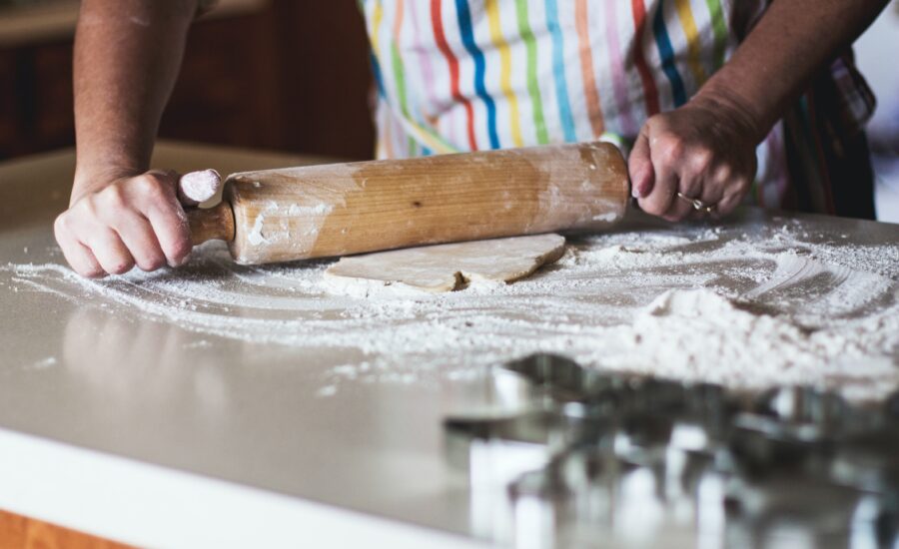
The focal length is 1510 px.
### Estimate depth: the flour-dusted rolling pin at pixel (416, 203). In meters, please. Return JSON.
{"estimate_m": 1.018}

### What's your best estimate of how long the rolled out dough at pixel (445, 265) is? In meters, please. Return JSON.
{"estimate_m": 0.159}

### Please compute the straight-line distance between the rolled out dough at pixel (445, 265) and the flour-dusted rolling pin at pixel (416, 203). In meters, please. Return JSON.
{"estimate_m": 0.055}

